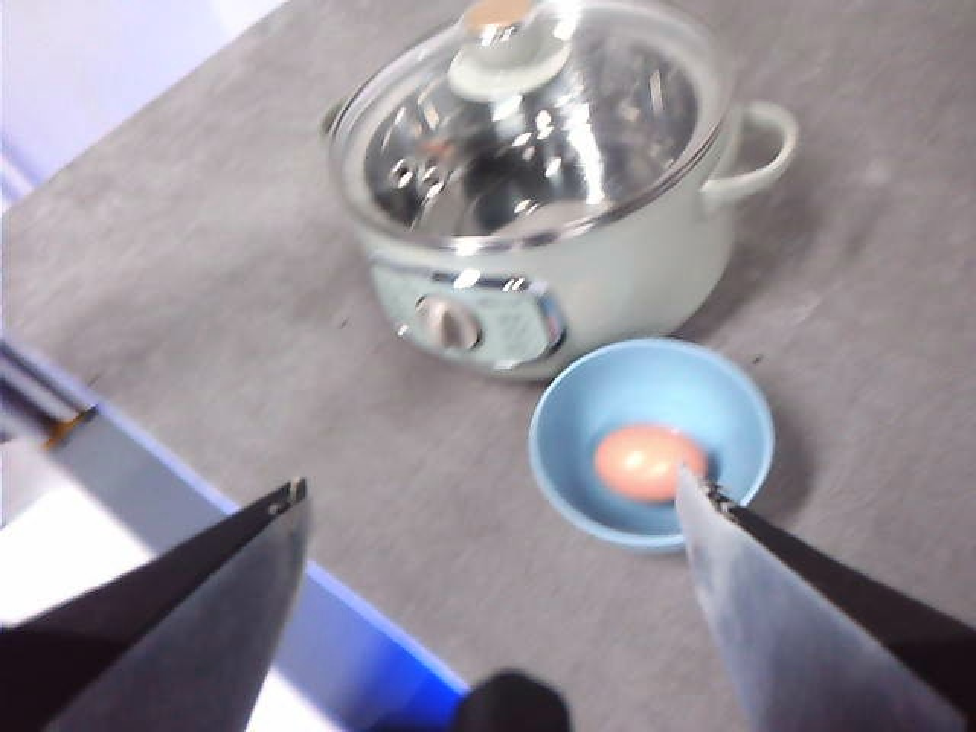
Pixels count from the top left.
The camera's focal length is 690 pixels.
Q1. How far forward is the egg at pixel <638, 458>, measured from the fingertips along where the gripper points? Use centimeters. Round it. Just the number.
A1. 21

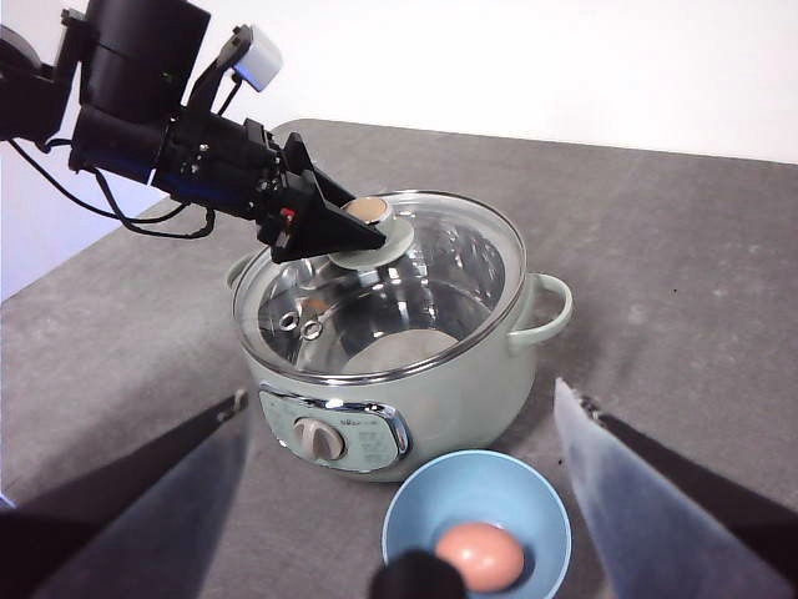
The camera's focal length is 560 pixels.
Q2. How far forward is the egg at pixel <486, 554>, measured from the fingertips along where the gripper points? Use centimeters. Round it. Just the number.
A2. 17

